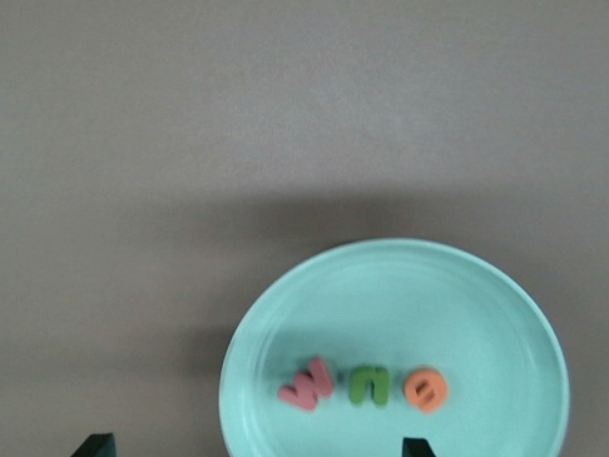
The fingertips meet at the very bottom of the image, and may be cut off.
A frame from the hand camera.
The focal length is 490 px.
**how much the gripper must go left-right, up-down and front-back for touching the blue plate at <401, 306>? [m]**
0.074 right, then 0.025 up, then 0.123 forward

